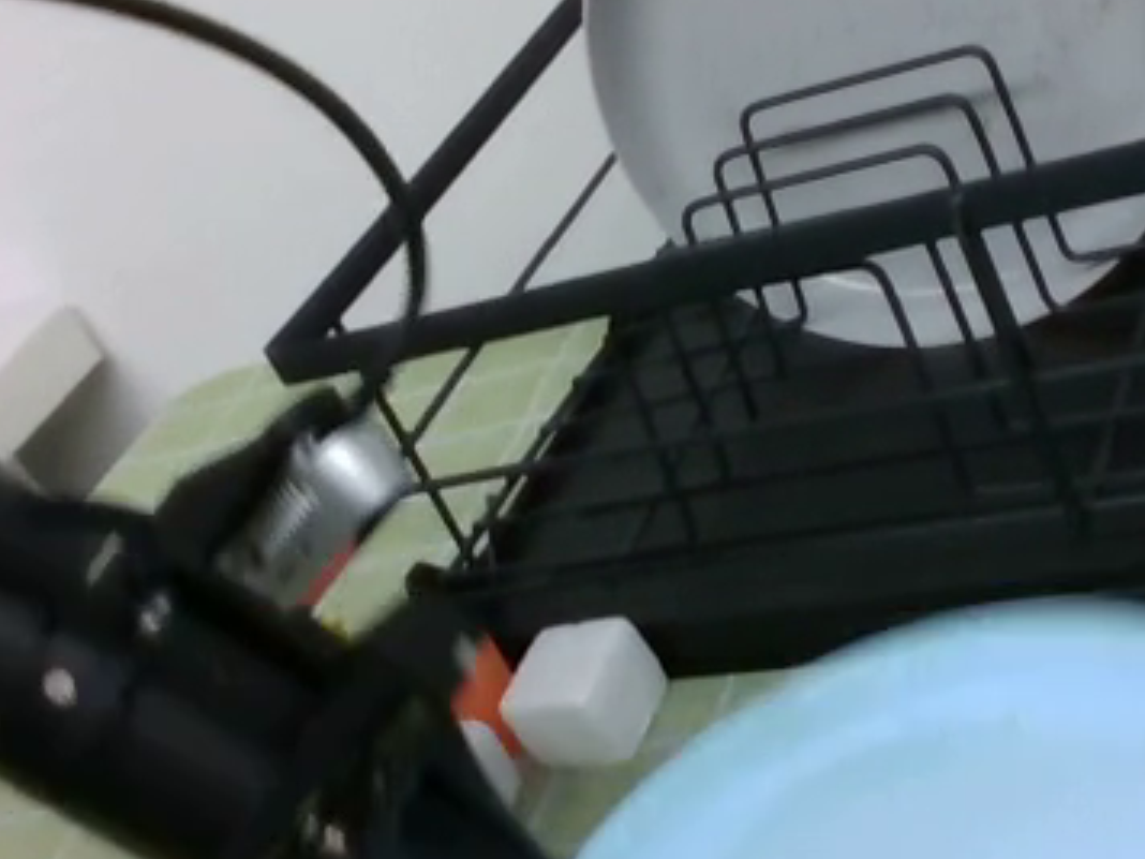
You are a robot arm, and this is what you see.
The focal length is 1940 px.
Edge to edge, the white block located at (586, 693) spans 4cm.
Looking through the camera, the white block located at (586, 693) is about 54cm away.
